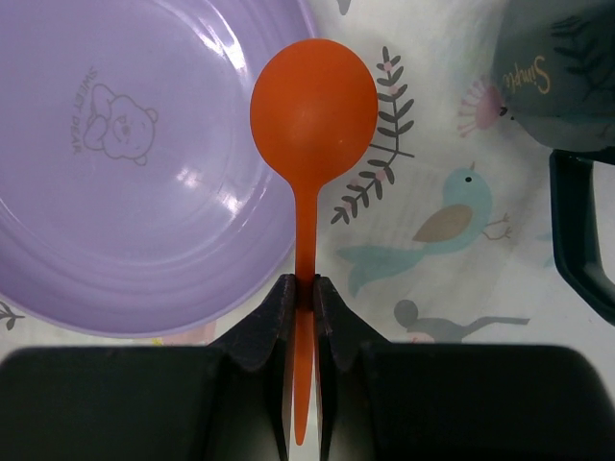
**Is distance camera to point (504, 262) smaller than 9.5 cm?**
No

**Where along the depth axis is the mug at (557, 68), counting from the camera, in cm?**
10.0

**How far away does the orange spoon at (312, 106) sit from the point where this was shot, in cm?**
11.2

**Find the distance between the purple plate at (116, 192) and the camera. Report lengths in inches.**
7.2

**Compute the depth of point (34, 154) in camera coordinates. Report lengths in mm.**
180

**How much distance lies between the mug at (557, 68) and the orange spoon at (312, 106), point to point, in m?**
0.067

